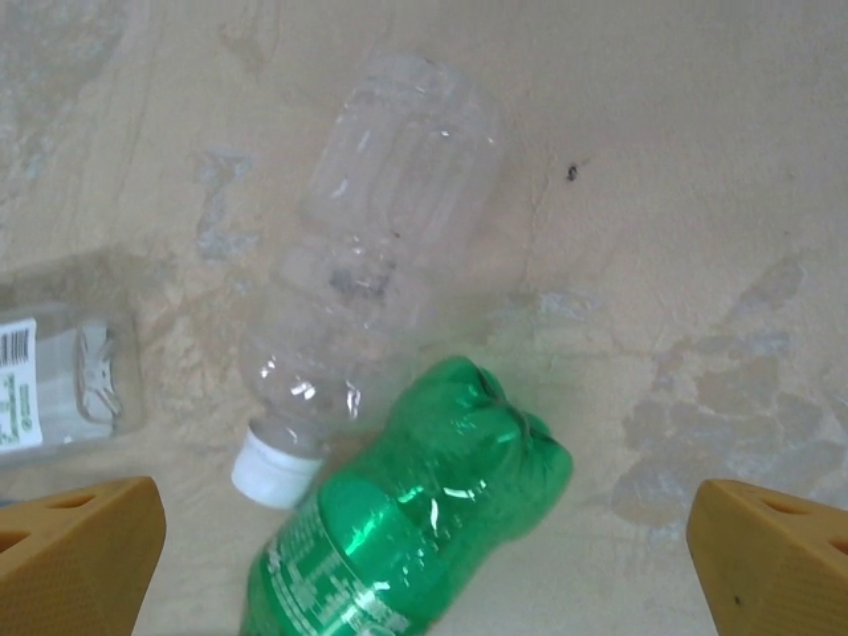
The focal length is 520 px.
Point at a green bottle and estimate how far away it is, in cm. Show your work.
Position in the image: (464, 471)
Opposite edges: (334, 474), (459, 592)
Size in the image = √((459 − 334)² + (592 − 474)²) = 172 px
Real size ≈ 5.5 cm
Distance from the camera = focal length × real size / size in the image = 520 × 5.5 / 172 = 16.6 cm
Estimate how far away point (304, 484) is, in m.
0.185
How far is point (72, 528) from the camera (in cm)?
7.3
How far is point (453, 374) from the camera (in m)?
0.173
